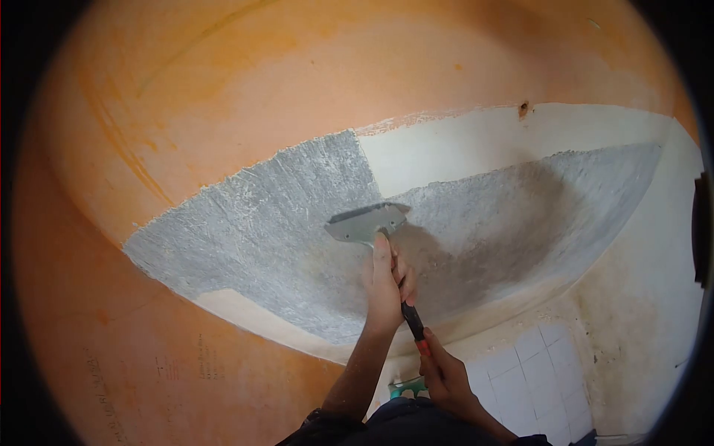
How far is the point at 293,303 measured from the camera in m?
0.505

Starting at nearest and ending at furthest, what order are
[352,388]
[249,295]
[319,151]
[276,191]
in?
[319,151]
[276,191]
[352,388]
[249,295]

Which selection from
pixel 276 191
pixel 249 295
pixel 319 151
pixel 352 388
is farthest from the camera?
pixel 249 295

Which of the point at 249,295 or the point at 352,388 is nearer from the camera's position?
the point at 352,388

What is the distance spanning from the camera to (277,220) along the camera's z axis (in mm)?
296

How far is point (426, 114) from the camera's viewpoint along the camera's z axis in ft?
0.693

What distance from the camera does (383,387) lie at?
152.6 cm

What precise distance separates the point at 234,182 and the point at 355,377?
1.054 feet

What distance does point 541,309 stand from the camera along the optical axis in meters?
1.615

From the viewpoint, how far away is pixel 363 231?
300mm

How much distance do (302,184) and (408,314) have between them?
0.722ft

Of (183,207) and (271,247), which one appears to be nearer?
(183,207)

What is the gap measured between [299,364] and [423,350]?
2.493 ft

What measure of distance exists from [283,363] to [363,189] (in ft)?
2.666

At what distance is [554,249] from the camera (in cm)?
57.3

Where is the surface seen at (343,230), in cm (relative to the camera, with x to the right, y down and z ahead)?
(-2.4, 0.1, 30.1)

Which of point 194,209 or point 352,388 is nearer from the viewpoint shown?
point 194,209

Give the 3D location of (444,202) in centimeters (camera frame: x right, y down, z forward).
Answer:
(12.3, -4.1, 32.1)

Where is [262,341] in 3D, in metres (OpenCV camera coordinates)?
(-0.357, 0.403, 0.704)

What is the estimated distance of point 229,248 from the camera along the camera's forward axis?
32.0cm

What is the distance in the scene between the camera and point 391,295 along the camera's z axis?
276 mm

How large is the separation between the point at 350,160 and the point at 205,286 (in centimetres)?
40.7

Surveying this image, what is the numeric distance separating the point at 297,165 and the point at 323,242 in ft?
0.465
